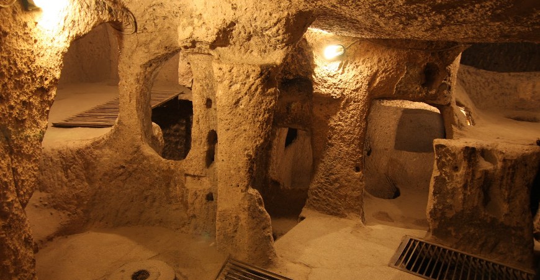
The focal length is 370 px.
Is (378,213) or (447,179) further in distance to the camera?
(378,213)

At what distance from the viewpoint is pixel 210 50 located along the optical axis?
3.50m

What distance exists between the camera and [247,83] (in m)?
3.29

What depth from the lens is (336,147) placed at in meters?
4.83

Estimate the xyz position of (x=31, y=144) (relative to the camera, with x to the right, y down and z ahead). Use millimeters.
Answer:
(-1783, 30, 2750)

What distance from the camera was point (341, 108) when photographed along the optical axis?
472 cm

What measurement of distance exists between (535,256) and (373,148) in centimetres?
390

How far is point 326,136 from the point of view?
487 centimetres

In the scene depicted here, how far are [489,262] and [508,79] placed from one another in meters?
4.21

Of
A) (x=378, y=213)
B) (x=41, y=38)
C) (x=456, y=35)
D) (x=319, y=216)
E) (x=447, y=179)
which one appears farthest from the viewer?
(x=378, y=213)

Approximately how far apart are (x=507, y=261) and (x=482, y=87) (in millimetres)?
3887

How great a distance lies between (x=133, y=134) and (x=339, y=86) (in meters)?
2.64

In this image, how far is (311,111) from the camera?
505 centimetres

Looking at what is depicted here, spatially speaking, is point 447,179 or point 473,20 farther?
point 447,179

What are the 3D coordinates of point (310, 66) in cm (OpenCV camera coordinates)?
(53, -96, 479)

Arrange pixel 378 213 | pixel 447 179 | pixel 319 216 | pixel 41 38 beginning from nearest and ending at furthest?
1. pixel 41 38
2. pixel 447 179
3. pixel 319 216
4. pixel 378 213

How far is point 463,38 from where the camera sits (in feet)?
11.3

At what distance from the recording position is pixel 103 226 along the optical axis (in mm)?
4715

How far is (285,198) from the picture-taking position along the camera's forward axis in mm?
6152

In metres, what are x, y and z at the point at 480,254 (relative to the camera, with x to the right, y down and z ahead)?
(2.27, 1.23, 3.97)

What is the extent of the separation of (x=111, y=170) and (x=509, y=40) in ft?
14.7

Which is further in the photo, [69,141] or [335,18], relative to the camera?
[69,141]

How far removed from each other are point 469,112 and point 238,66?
4.13 m
